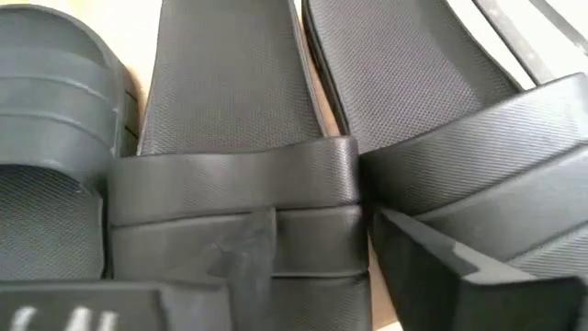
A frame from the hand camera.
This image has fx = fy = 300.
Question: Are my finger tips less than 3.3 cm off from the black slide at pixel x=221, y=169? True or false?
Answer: false

